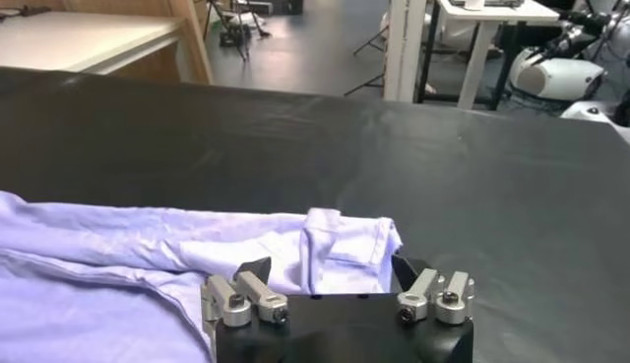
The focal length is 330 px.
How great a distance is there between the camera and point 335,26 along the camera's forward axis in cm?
406.0

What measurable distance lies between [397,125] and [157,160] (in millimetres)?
379

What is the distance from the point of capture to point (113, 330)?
27.2 cm

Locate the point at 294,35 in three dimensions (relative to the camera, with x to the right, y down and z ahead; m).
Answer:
(-0.258, -1.783, 3.800)

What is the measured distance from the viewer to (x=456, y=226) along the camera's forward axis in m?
0.363

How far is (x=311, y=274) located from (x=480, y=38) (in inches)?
52.57

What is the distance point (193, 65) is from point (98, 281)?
1199 millimetres

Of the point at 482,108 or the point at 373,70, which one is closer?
the point at 482,108

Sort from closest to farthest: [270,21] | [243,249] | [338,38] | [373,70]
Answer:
[243,249]
[373,70]
[338,38]
[270,21]

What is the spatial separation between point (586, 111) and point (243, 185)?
1839 mm

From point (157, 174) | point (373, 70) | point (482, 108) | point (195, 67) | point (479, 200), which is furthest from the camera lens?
point (373, 70)

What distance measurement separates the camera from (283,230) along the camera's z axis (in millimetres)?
340

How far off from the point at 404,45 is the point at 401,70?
0.089 metres

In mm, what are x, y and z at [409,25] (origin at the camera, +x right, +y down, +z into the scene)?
(327, -567, 1133)

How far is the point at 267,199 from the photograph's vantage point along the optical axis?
40.6 centimetres

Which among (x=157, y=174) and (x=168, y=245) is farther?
(x=157, y=174)

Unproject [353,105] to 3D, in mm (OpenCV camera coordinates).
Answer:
(69, -152, 603)

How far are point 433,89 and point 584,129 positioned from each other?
2032 mm

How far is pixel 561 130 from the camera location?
1.699ft

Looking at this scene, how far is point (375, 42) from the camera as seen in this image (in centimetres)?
346.6

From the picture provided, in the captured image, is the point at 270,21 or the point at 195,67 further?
the point at 270,21

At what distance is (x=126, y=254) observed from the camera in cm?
31.7

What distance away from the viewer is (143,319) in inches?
11.03
